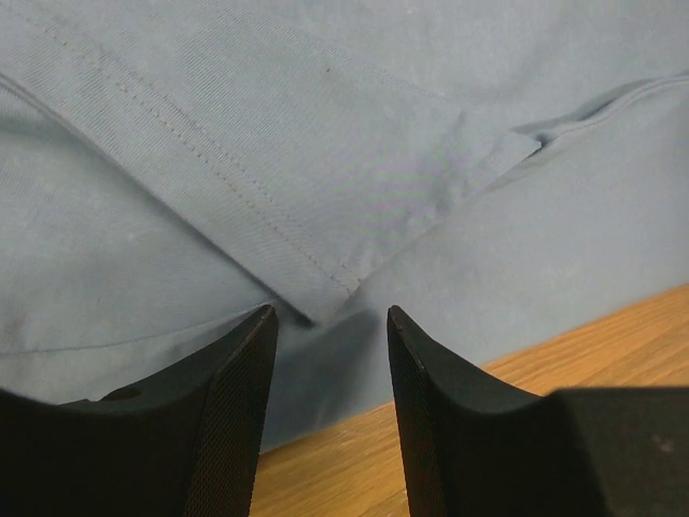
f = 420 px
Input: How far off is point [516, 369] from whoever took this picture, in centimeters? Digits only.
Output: 19.4
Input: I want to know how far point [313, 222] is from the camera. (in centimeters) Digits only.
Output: 15.7
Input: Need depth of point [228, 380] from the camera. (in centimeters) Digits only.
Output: 9.3
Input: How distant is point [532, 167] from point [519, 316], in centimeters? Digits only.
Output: 6.8
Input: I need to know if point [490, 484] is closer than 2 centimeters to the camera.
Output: no
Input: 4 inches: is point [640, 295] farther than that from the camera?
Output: yes
